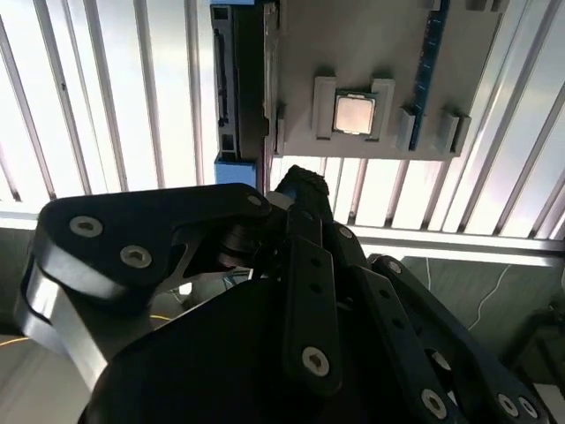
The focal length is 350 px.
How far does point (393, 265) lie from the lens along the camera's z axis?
120 mm

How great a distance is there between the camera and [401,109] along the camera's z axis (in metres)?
0.300

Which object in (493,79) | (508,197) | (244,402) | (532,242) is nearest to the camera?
(244,402)

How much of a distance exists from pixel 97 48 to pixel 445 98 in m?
0.298

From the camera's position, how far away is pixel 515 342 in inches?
69.43

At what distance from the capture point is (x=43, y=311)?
7.5cm

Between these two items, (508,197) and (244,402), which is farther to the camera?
(508,197)

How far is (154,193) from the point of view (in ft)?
0.301

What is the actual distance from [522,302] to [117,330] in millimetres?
1963

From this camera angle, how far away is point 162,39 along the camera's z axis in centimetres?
28.7

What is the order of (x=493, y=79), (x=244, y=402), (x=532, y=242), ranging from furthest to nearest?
(x=532, y=242) → (x=493, y=79) → (x=244, y=402)

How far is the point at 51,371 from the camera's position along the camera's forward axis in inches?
59.58

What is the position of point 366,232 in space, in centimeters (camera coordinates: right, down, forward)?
(9.4, 2.4, 38.2)

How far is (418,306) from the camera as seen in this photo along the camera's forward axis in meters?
0.107

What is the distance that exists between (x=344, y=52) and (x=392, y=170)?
124 mm

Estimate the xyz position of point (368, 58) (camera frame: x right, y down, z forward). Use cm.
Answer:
(7.1, -12.2, 28.1)

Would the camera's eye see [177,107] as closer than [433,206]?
Yes

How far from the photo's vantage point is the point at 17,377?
1463mm

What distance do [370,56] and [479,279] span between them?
154.6 cm

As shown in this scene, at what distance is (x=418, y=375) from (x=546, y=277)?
6.127ft

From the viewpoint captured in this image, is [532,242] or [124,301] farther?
[532,242]

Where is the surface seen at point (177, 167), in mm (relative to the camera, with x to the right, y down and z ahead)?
(-104, -43, 350)

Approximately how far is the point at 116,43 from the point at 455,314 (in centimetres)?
178.4
